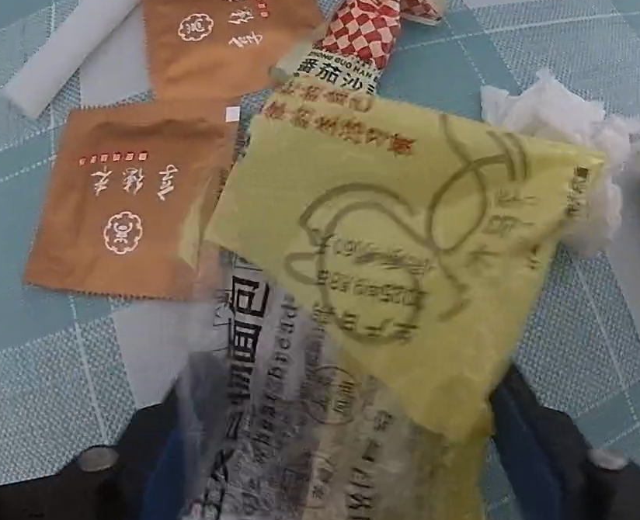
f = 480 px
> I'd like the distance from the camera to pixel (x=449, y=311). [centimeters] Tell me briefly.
Relative to the camera, pixel (x=449, y=311) sits at a depth of 9.4 centimeters.
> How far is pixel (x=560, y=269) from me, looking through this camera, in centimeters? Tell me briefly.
Looking through the camera, pixel (x=560, y=269) is about 13.2 centimeters away.
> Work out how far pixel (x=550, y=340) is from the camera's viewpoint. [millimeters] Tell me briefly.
Pixel (x=550, y=340) lies at roughly 127 millimeters from the camera.
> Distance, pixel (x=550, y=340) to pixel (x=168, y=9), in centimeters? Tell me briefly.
Measured in 3D, the distance from pixel (x=550, y=340) to pixel (x=168, y=9) is 17.3 centimeters.
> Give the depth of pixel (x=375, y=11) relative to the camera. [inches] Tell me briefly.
The depth of pixel (x=375, y=11) is 5.5 inches.
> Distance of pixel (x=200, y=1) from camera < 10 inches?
Yes.
